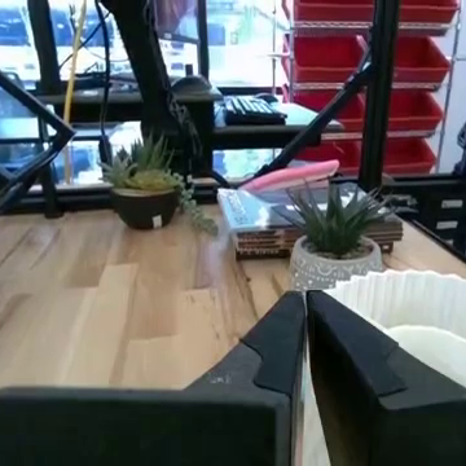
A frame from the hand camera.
Q: For the small succulent at (335, 240), what's the left/right correction for the gripper in m? Leave out the unit. Use signs: + is right.
A: 0.059
Q: How far forward until the jaws are level with the small succulent at (335, 240) in m? Leave out the unit.
A: 0.309
